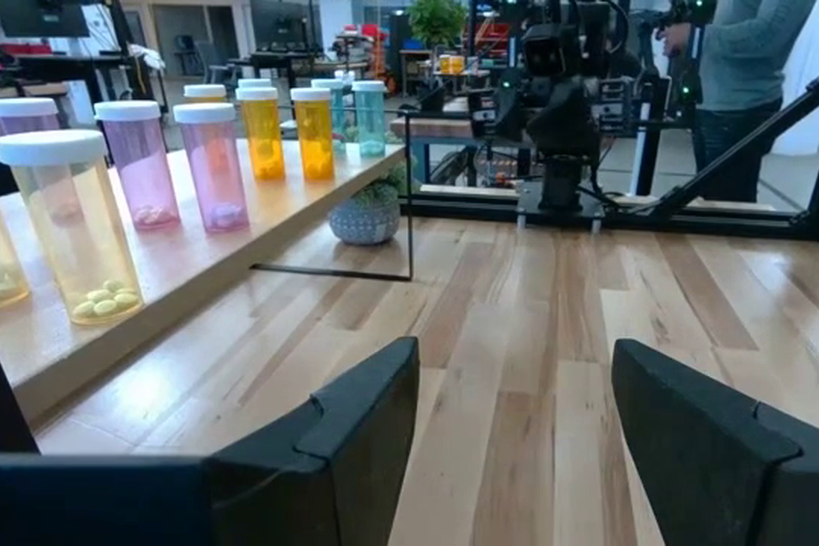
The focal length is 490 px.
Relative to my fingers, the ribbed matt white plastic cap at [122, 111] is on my left.
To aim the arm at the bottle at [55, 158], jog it 14.7 cm left and 3.8 cm up.
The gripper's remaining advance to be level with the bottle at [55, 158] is 6.2 cm.
